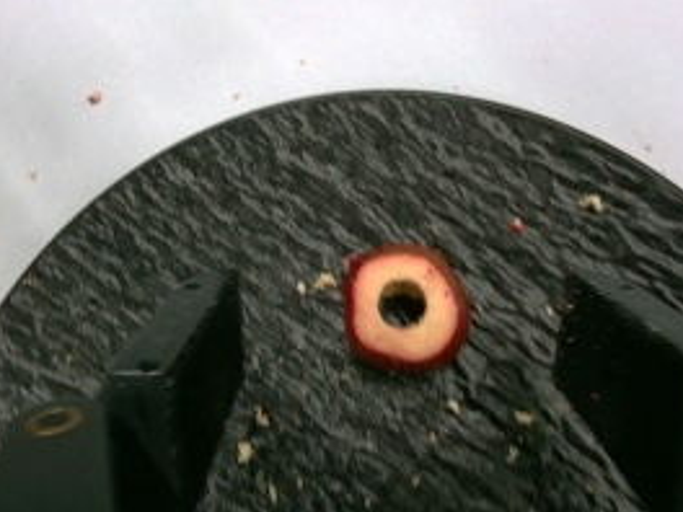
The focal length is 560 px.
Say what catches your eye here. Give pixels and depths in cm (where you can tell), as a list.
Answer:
- plate (632,228): 13.4 cm
- ring-shaped slice (407,306)

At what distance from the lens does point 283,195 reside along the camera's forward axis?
0.15 m

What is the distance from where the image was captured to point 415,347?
12.2 cm

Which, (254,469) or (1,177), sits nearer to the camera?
(254,469)

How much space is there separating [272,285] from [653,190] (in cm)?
9.6

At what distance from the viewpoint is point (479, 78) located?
0.17 meters

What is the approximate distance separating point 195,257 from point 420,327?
0.06 metres

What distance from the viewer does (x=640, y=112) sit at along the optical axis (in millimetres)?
162

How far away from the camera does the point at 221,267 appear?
14.8cm

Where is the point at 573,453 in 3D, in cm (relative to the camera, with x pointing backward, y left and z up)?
(-12.8, -5.4, -4.6)

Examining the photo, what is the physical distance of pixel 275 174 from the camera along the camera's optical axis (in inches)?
5.89

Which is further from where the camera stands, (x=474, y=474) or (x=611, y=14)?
(x=611, y=14)

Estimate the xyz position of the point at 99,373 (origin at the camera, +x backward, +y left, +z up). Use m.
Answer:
(-0.142, 0.061, -0.030)

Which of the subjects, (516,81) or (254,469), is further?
(516,81)

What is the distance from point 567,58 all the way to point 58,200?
0.16 metres

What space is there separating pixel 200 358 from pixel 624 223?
0.11 meters

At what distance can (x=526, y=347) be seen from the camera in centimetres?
13.6

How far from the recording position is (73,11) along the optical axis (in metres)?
0.20
